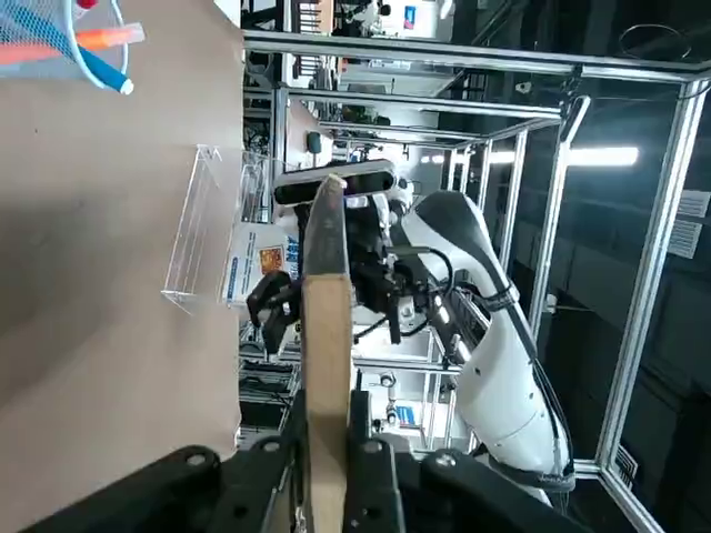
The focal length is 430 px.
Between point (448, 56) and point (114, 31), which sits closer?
point (114, 31)

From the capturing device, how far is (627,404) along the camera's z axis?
1.277m

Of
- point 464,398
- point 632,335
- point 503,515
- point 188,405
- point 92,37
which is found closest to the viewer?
point 503,515

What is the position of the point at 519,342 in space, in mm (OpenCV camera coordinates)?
(203, 88, 538)

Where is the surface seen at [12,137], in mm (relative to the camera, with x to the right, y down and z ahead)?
(-330, -130, 409)

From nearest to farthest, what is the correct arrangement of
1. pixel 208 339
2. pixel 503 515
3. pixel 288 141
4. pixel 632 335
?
pixel 503 515, pixel 208 339, pixel 632 335, pixel 288 141

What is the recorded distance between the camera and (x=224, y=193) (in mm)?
1044

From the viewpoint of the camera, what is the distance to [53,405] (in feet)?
1.621

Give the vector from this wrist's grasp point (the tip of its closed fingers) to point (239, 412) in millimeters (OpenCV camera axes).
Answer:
(-360, 387, 1186)

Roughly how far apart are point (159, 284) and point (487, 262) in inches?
21.39

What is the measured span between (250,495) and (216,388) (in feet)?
3.590

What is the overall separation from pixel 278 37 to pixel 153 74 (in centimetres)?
49.6

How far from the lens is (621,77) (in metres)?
1.044

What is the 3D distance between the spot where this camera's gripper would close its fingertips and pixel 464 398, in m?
0.441

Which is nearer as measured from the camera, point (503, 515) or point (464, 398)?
point (503, 515)

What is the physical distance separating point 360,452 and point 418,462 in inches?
0.60

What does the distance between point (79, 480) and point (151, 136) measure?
49.9 centimetres

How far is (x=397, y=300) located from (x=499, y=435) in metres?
0.258

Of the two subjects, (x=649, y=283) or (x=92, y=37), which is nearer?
(x=92, y=37)

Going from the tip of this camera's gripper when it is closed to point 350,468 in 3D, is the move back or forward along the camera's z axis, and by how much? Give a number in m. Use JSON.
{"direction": "back", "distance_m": 0.054}

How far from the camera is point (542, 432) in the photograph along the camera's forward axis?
1.760ft

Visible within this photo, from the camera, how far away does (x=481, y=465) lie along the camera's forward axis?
100mm

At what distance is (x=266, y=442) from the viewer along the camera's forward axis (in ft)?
0.362

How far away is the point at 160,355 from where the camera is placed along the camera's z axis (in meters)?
0.766

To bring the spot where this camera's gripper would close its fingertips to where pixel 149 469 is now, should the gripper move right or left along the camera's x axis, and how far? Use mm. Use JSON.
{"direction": "left", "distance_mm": 41}

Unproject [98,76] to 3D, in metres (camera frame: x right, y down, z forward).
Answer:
(-0.230, -0.175, 0.379)

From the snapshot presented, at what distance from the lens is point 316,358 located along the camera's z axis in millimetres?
119
